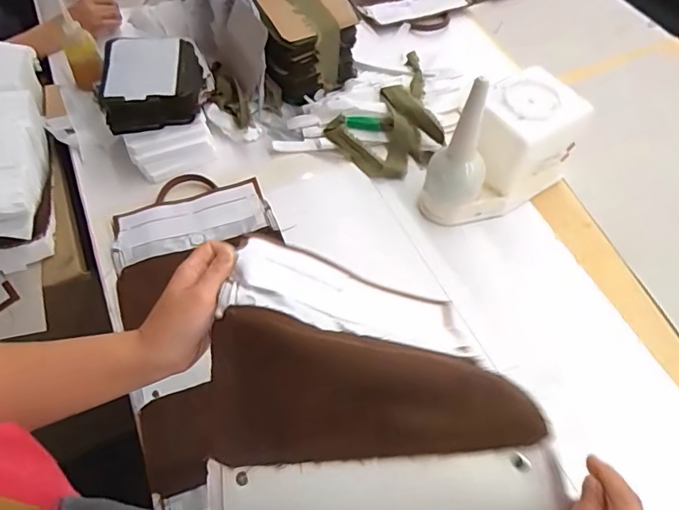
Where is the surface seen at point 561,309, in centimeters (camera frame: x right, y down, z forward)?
(33.3, 8.1, 75.3)

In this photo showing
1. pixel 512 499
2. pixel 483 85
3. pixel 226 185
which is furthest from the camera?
pixel 226 185

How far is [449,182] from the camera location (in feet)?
2.55

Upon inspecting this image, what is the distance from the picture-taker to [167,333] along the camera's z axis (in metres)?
0.39

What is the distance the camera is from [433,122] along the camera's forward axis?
89.4 cm

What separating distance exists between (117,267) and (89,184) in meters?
0.21

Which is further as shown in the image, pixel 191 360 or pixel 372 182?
pixel 372 182

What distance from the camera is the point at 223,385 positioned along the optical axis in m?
0.37

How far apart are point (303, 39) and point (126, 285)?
19.11 inches

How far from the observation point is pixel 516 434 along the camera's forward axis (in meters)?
0.36

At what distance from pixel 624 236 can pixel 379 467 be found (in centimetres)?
68.3

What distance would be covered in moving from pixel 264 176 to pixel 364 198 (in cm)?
18.2

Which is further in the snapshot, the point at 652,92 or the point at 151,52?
the point at 652,92

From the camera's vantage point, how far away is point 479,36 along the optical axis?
1.10 meters

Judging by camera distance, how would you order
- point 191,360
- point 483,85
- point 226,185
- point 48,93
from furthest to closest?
point 48,93, point 226,185, point 483,85, point 191,360

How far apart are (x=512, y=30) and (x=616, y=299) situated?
0.68 meters

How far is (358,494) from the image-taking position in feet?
1.18

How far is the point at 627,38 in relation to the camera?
109.9 centimetres

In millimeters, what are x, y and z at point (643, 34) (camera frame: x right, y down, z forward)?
(680, -492, 1122)

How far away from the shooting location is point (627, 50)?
3.561 ft

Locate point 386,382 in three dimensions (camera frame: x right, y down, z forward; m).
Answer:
(0.034, 0.093, 0.364)

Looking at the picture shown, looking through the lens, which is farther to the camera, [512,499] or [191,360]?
[191,360]

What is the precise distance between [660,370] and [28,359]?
757 mm
